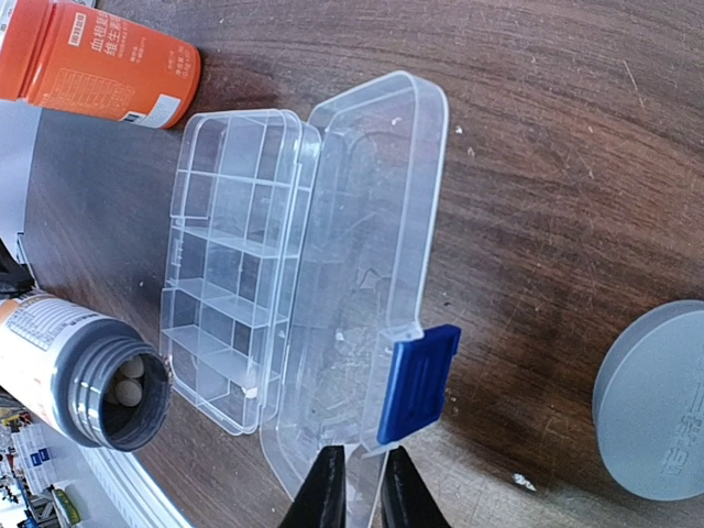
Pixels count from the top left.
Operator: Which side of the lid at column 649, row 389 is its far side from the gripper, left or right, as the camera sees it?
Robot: right
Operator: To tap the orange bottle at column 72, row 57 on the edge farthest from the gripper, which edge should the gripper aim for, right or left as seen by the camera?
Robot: left
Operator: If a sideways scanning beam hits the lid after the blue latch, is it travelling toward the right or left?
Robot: right
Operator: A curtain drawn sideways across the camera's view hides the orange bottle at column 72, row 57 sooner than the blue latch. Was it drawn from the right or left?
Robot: left
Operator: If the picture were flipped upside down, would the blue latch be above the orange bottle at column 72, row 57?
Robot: yes
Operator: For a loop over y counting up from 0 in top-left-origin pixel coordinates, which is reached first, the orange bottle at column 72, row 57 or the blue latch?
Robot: the orange bottle
